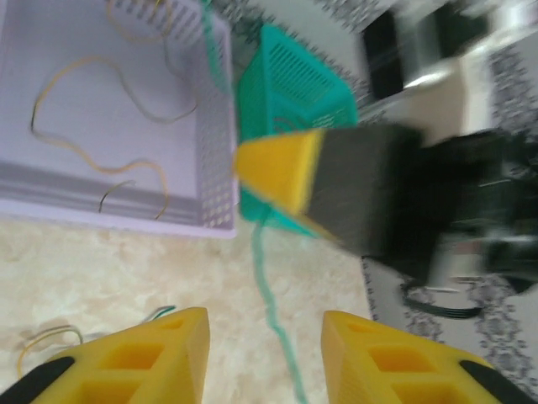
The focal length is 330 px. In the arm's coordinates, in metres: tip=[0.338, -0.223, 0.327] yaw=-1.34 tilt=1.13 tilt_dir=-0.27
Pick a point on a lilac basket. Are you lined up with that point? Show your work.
Lilac basket: at (220, 151)
Where the gripper would land if it went straight down: (17, 351)
Gap right in the picture ≈ 0.149 m
Gap up in the picture ≈ 0.252 m
Picture right, in the arm's axes = (cos(yaw), sin(yaw)) = (cos(-1.34), sin(-1.34)) = (0.229, -0.973)
Picture up, in the arm's axes = (-sin(yaw), cos(yaw)) = (0.973, 0.229)
Move = gap right × picture right + gap up × picture up = 0.149 × (0.229, -0.973) + 0.252 × (0.973, 0.229) = (0.279, -0.087) m
Target = tip + move = (0.338, -0.223) + (0.279, -0.087) = (0.617, -0.310) m
Distance to move = √(0.279² + (-0.087)²) = 0.292 m
Lined up (within 0.02 m)? 0.292 ≥ 0.02, so no
